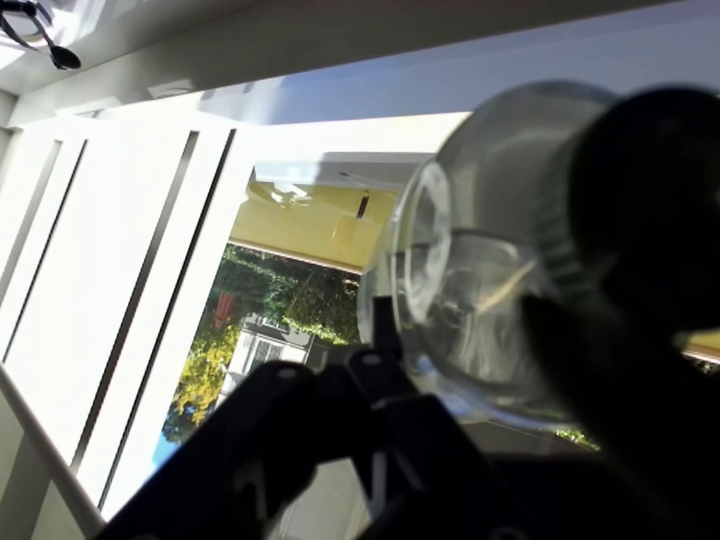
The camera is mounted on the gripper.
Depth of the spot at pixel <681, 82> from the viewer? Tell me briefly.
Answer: 13.1 inches or so.
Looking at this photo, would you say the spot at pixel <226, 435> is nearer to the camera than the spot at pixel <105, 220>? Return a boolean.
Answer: True
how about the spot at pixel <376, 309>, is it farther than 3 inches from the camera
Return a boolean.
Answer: True
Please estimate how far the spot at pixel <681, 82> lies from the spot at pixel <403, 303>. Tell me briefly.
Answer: About 11.0 inches apart.
